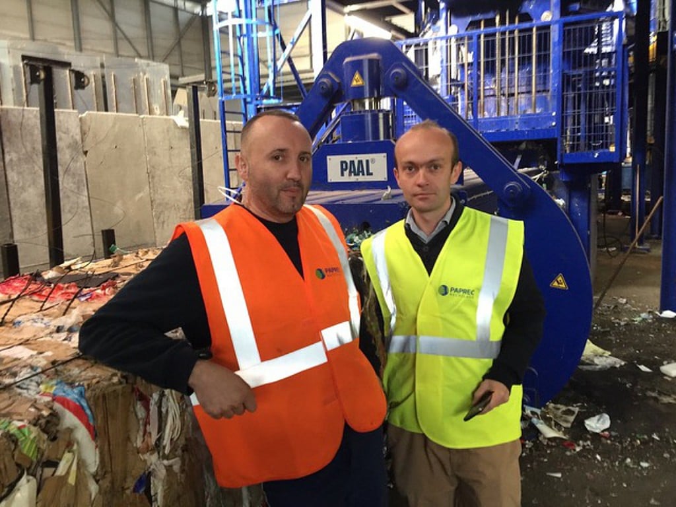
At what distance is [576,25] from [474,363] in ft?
20.1

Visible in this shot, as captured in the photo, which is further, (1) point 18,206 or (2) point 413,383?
(1) point 18,206

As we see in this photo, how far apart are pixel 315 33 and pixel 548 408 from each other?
23.5 ft

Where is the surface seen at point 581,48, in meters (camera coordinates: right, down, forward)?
(3.00, -2.52, 6.54)

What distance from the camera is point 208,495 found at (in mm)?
1896

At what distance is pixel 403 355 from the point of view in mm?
2021

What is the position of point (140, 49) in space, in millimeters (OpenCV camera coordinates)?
(-8166, -8412, 21984)

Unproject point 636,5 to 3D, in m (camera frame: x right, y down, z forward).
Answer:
(5.34, -4.44, 9.52)

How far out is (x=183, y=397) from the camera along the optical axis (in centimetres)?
187

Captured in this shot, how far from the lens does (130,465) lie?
1.65 meters

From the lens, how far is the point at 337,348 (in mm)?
1621

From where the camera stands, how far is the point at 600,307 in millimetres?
6195

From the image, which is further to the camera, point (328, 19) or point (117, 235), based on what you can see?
point (328, 19)

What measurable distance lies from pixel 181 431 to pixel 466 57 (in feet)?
20.5

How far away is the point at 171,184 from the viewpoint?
1011cm

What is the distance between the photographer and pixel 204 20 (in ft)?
80.4

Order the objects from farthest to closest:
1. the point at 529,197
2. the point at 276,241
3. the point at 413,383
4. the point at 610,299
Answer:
the point at 610,299, the point at 529,197, the point at 413,383, the point at 276,241

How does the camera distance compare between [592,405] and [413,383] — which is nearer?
[413,383]

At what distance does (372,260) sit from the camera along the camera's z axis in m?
2.09

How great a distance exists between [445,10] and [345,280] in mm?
7060

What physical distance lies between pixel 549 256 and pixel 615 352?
2481 mm

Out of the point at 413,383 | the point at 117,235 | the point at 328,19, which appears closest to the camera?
the point at 413,383

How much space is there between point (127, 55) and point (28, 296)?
21.7 metres
